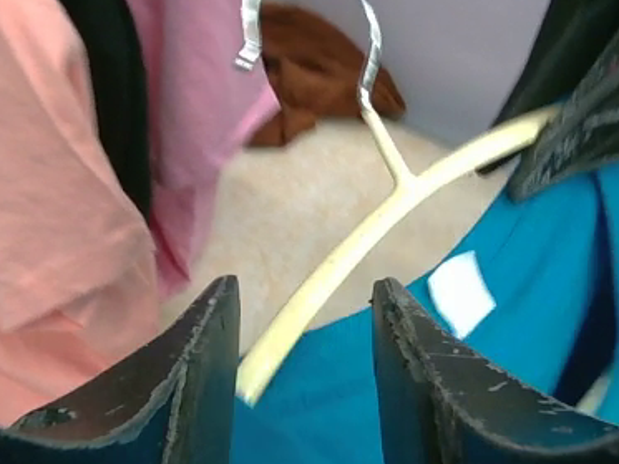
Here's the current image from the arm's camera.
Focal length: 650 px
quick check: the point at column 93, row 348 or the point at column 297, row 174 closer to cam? The point at column 93, row 348 is closest.
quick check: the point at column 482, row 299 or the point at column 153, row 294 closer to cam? The point at column 482, row 299 is closest.
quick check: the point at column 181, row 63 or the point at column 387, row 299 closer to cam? The point at column 387, row 299 is closest.
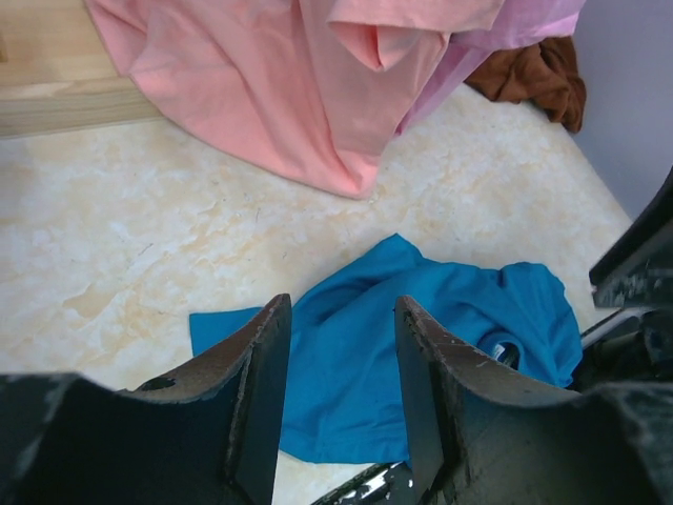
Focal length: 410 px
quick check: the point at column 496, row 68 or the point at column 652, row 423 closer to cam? The point at column 652, row 423 is closest.
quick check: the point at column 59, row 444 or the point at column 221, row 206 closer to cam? The point at column 59, row 444 is closest.
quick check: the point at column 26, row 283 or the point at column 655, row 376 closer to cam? The point at column 26, row 283 is closest.
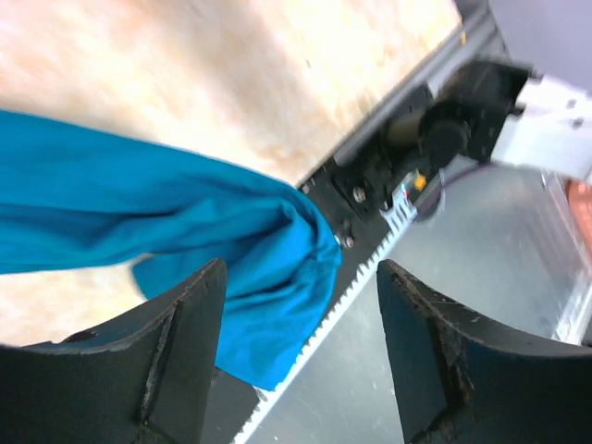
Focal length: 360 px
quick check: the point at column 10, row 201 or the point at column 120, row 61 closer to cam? The point at column 10, row 201 is closest.
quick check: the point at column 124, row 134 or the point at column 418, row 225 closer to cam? The point at column 124, row 134 is closest.
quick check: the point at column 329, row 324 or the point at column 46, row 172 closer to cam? The point at column 46, row 172 is closest.
